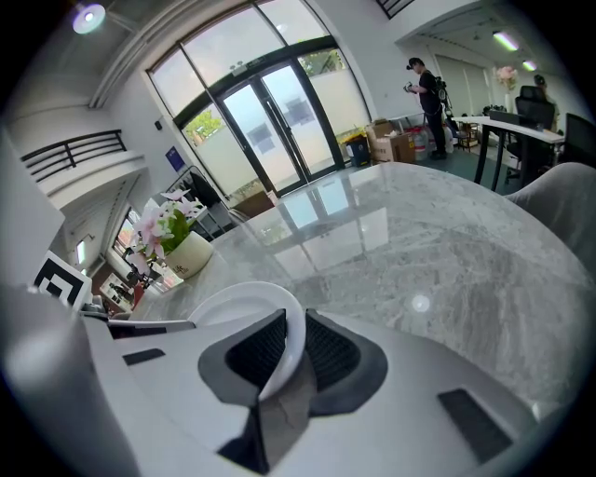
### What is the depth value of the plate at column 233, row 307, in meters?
Around 0.13 m

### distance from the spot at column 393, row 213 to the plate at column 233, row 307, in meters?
Around 0.21 m

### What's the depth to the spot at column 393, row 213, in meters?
Around 0.16 m

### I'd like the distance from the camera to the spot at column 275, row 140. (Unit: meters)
Around 2.32 m

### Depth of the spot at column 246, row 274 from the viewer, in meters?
Around 0.20 m

